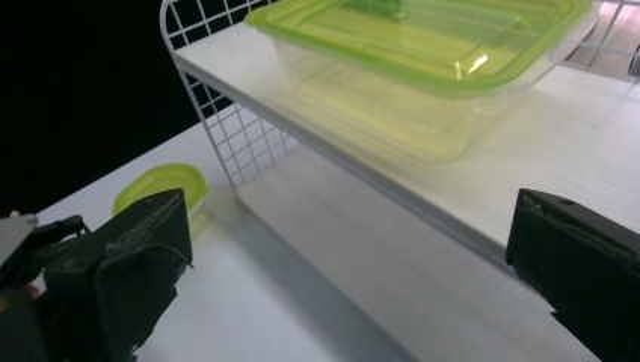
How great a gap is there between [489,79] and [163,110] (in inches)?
52.41

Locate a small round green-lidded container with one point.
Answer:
[162, 184]

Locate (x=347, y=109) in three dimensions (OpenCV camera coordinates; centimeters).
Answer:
(1.7, -4.3, 20.0)

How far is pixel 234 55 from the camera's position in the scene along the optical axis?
0.902 feet

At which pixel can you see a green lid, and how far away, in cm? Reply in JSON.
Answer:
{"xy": [429, 46], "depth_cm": 20.5}

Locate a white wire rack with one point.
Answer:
(228, 136)

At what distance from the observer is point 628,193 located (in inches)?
5.32

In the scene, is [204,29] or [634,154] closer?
[634,154]

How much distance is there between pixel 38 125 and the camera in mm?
1019

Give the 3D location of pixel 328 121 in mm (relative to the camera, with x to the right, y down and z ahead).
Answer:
(5, -35, 194)

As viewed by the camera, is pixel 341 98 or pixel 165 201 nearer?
pixel 165 201

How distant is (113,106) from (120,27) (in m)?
0.262

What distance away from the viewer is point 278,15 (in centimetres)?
19.3

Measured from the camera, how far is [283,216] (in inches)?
15.20

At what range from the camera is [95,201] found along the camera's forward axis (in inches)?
18.48

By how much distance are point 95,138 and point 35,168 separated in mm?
196

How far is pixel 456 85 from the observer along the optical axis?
11.8cm

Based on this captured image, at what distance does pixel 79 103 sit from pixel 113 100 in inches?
3.96

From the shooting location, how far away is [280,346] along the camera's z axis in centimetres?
30.3
